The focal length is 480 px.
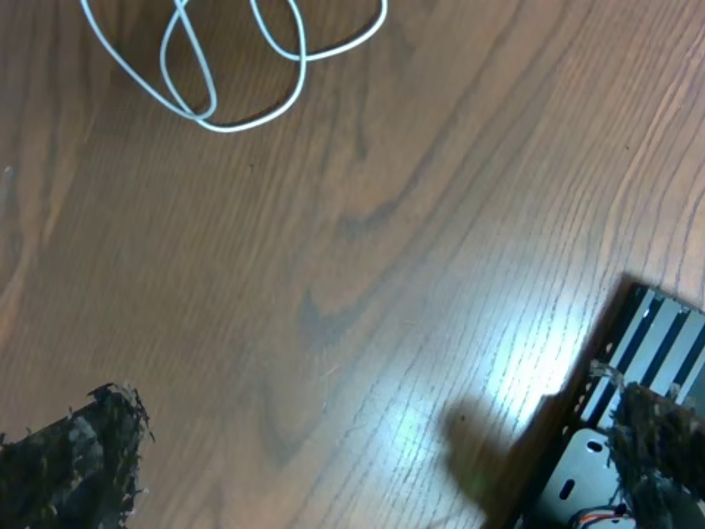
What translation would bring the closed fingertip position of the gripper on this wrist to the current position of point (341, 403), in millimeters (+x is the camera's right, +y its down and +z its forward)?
(-10, 66, 250)

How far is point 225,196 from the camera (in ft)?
1.087

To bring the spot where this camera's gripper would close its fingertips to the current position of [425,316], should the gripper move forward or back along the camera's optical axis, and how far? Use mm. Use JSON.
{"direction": "forward", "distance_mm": 241}

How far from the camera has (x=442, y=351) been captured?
33.8 centimetres

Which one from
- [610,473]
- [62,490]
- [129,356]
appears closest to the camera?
[62,490]

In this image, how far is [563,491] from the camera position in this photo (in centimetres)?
31.8

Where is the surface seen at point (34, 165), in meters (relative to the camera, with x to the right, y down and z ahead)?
(-0.221, -0.069, 0.334)

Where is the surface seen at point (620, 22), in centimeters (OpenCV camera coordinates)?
(17.8, -16.1, 30.9)

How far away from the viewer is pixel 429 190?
326 millimetres

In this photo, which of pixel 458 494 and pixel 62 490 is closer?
pixel 62 490

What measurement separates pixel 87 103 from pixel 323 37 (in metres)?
0.168

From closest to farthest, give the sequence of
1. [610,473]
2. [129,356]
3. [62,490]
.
[62,490] → [610,473] → [129,356]

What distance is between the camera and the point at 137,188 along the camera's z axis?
0.333 meters

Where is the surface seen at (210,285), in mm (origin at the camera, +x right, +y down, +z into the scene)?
(-100, 15, 339)

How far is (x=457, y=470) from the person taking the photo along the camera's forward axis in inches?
13.71

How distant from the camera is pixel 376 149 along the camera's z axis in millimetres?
324

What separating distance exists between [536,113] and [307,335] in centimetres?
22.0

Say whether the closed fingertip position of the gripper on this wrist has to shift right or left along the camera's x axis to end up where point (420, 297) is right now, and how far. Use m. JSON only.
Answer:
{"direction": "right", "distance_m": 0.046}

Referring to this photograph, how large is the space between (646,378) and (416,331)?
0.156 metres

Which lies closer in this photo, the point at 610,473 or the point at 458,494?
the point at 610,473

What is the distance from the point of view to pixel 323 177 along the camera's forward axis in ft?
1.074

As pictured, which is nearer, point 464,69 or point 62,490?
point 62,490

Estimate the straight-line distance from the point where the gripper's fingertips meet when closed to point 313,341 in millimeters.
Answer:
248

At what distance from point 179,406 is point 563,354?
27.9 cm

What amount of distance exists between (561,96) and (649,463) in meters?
0.292

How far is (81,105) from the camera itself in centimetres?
32.8

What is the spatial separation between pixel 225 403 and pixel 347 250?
0.143 m
